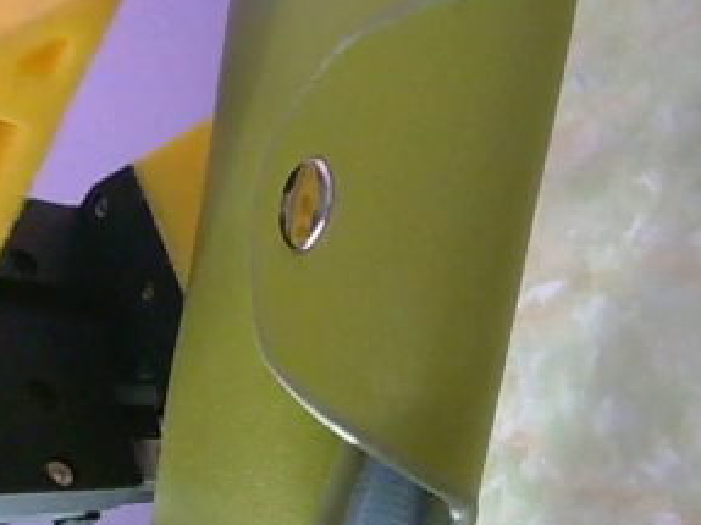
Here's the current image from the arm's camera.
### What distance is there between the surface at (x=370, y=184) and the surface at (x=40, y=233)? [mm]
around 108 millimetres

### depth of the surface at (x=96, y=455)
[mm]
around 166 millimetres

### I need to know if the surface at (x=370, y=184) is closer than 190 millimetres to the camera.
yes

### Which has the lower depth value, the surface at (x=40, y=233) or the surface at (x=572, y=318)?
the surface at (x=40, y=233)

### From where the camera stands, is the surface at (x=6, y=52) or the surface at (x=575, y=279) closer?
the surface at (x=6, y=52)

